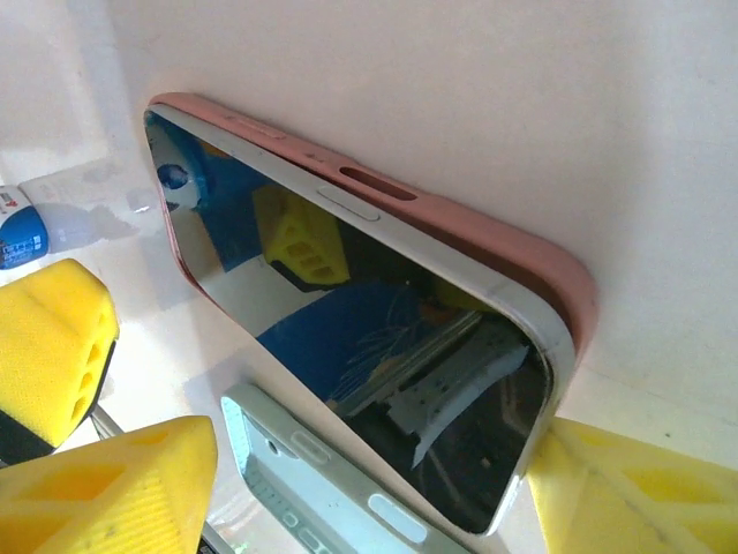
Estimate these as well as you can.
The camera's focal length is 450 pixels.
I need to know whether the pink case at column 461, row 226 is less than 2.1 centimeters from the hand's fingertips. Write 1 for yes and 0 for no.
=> 0
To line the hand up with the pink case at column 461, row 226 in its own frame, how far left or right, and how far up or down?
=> 1.7 centimeters right, then 4.1 centimeters up
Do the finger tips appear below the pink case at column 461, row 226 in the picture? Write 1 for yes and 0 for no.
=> 1
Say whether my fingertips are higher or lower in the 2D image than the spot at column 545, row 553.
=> higher
